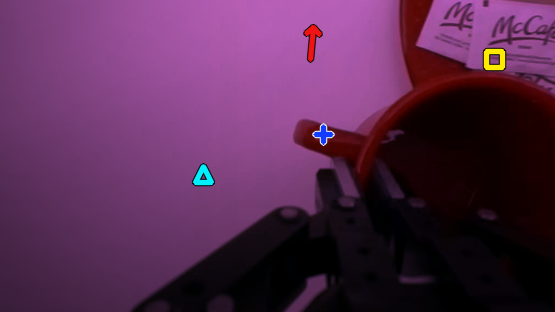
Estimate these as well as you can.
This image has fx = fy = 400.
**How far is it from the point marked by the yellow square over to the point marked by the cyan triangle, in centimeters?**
I get 20.8 centimeters.

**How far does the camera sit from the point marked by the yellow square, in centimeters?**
That's 23.8 centimeters.

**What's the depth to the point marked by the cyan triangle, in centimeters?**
Roughly 30.1 centimeters from the viewpoint.

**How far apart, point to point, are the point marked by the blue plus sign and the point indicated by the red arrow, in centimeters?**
My estimate is 12.4 centimeters.

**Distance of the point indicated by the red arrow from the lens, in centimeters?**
Depth: 26.7 centimeters.

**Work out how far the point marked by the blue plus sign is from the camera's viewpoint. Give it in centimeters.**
It's about 17.1 centimeters away.

